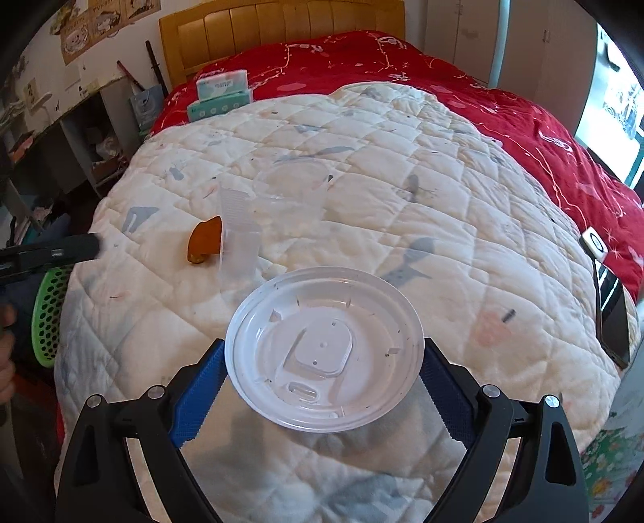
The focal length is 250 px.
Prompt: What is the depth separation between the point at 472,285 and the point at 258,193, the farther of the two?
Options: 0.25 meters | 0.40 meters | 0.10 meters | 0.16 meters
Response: 0.10 meters

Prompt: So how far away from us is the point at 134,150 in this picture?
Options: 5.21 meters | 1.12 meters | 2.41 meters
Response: 1.12 meters

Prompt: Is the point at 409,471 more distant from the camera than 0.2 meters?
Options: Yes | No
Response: No

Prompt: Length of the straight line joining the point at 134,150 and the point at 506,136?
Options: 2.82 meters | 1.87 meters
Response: 1.87 meters

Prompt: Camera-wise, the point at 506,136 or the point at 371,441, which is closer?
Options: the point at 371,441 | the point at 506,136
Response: the point at 371,441

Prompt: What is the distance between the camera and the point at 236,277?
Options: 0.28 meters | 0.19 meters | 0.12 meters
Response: 0.19 meters

